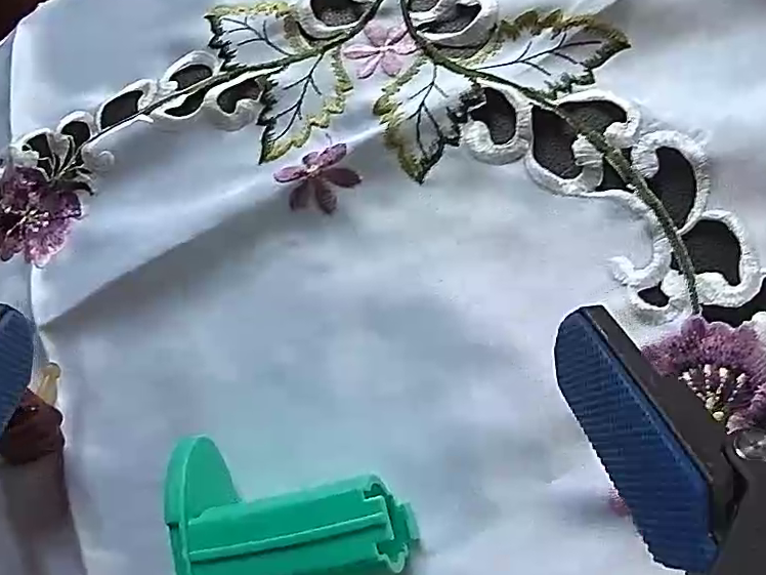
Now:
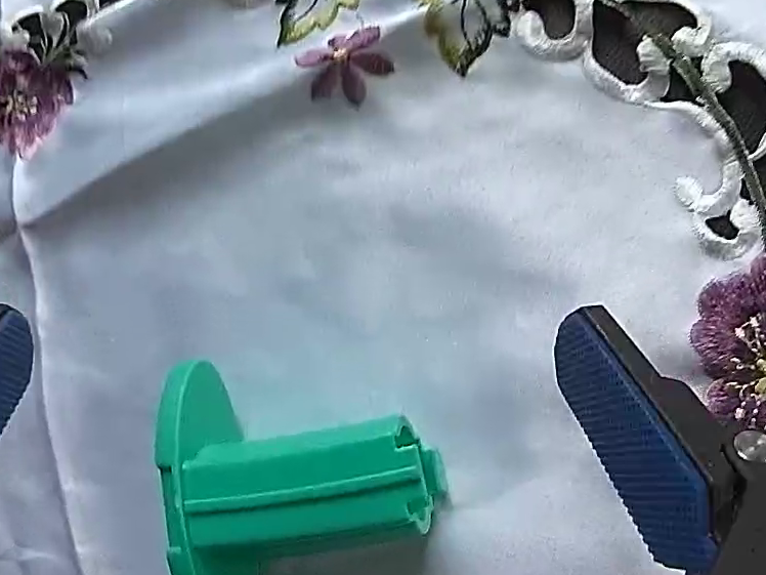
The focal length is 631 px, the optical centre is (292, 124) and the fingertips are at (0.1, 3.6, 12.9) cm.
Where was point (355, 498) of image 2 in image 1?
[339, 540]
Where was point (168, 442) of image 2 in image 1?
[175, 503]
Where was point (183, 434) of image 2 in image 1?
[188, 496]
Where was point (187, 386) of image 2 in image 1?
[190, 457]
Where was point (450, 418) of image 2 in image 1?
[419, 477]
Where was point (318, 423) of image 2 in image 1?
[303, 484]
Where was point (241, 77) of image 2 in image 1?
[228, 192]
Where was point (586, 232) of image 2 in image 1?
[531, 310]
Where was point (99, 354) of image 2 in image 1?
[112, 437]
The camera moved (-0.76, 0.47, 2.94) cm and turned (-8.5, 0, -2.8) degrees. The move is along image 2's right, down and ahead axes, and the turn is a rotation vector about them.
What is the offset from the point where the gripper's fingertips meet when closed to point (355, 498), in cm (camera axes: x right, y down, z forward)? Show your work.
In image 1: (339, 540)
Lens distortion: too large to triangulate
Depth ≈ 11.2 cm
Right of the camera ≈ 1.3 cm
Down from the camera ≈ 7.6 cm
From the fingertips = (right, down, depth) - fingertips = (1.3, 7.6, 11.2) - (0.1, 3.6, 12.9) = (1.2, 4.0, -1.7) cm
Between the fingers? no
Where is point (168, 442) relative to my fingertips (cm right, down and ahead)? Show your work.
In image 1: (175, 503)
Lens distortion: too large to triangulate
Depth ≈ 13.1 cm
Right of the camera ≈ -2.9 cm
Down from the camera ≈ 7.4 cm
From the fingertips = (right, down, depth) - fingertips = (-2.9, 7.4, 13.1) - (0.1, 3.6, 12.9) = (-3.0, 3.8, 0.2) cm
Between the fingers? no
